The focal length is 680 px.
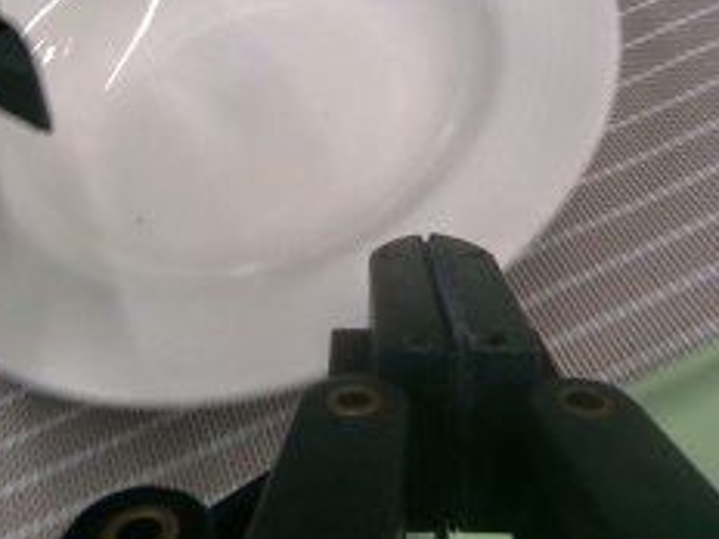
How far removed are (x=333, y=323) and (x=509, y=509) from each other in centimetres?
7.6

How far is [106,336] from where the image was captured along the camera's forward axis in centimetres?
15.7

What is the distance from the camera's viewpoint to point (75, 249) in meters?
0.192

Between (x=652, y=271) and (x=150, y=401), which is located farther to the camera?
(x=652, y=271)

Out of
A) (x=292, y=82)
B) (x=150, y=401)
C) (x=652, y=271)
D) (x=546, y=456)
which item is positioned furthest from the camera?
(x=292, y=82)

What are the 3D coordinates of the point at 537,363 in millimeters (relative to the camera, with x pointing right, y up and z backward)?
(19, -10, -73)

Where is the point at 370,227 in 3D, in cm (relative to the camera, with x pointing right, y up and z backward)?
(0.3, 1.1, -17.8)

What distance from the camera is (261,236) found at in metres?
0.191

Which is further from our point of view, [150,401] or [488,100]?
[488,100]

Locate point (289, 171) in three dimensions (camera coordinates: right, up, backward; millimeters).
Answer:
(-21, 29, -202)

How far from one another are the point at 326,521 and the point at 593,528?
2.2 cm

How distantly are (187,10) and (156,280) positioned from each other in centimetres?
10.8

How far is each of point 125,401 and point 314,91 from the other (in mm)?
116

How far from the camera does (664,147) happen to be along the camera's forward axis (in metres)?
0.190

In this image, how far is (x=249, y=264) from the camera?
0.186 m

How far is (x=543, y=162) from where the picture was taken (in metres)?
0.157

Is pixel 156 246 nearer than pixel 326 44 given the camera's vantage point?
Yes

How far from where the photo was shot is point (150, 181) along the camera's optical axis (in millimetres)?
210

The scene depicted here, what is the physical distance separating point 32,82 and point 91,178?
9.6cm

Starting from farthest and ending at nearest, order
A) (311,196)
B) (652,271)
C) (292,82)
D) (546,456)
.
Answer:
1. (292,82)
2. (311,196)
3. (652,271)
4. (546,456)

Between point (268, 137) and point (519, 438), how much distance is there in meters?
0.155

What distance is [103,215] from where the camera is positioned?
0.672ft

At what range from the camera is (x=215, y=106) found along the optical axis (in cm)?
21.9
